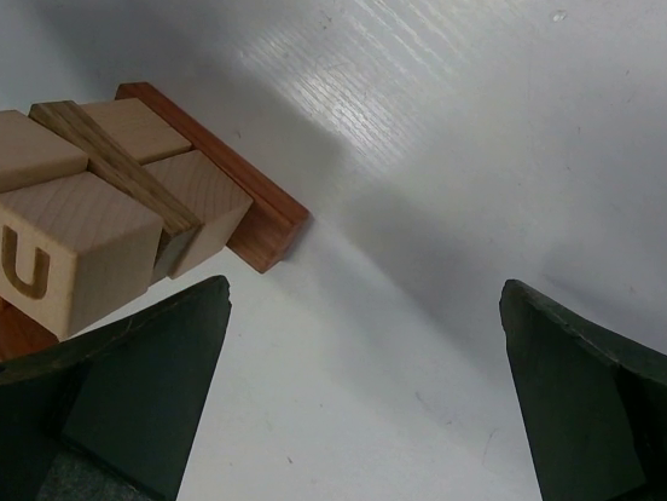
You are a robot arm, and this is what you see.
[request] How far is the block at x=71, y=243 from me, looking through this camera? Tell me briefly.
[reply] Somewhere near 11.6 centimeters.
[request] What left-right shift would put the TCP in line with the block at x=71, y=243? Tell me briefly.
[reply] Looks like 7.1 centimeters to the left.
